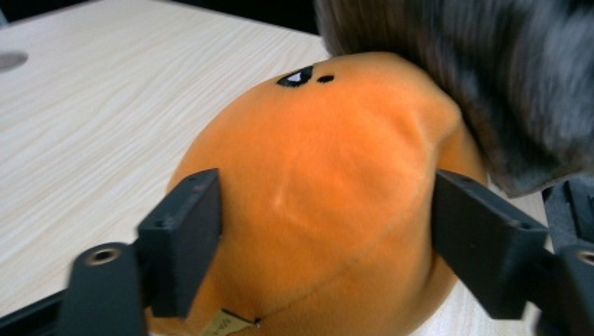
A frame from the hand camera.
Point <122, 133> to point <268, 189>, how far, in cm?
Measured in 3D, the distance from point <122, 133> to point <268, 189> is 21.6cm.
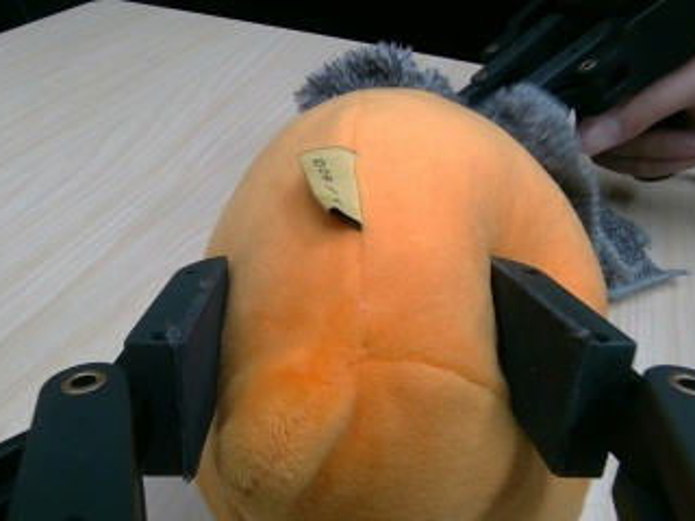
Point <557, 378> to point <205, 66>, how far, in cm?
Measured in 3D, the distance from point <557, 378> to point <205, 66> is 40.0cm.
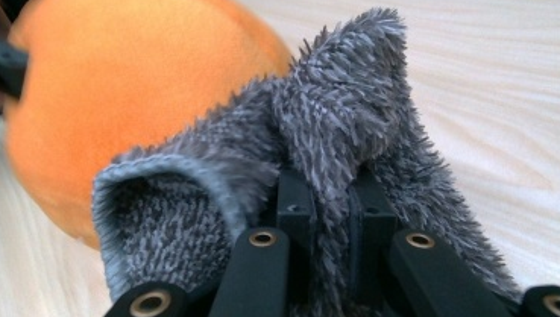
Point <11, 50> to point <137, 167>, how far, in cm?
Measured in 3D, the distance from point <11, 50> to point <137, 167> is 9.0cm.
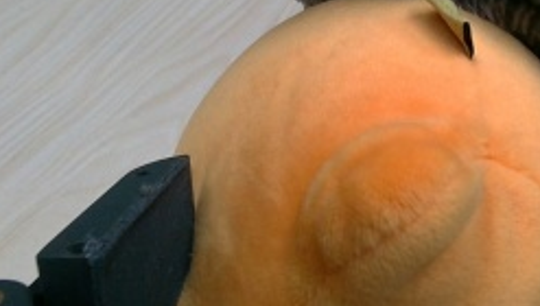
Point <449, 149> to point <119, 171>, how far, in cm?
Measured in 3D, the distance from point <449, 149> to point <119, 171> is 17.9cm.
